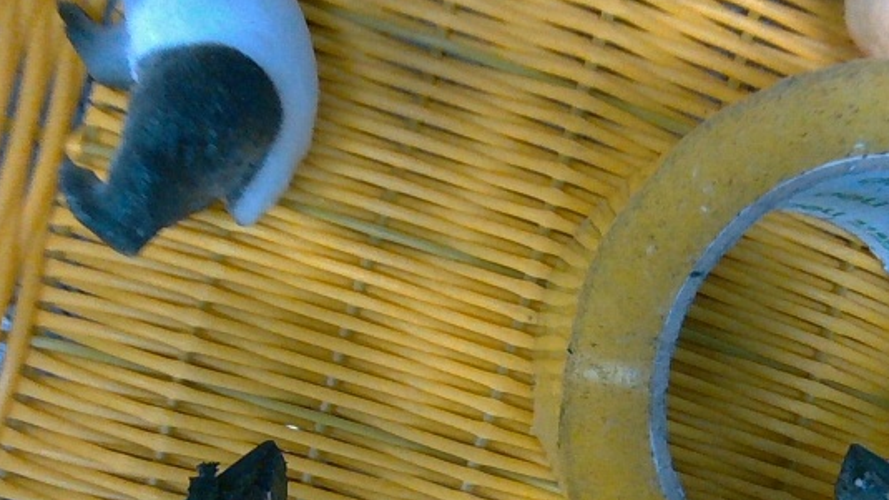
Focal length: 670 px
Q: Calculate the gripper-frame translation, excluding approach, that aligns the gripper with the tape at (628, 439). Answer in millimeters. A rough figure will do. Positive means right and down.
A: +11, -1
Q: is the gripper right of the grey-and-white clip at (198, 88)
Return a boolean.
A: true
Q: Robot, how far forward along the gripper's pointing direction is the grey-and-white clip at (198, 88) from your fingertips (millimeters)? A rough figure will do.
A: 36
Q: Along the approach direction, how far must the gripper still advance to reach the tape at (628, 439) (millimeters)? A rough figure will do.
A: 5
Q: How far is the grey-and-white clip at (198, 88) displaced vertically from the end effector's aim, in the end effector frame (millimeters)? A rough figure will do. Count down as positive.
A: -50
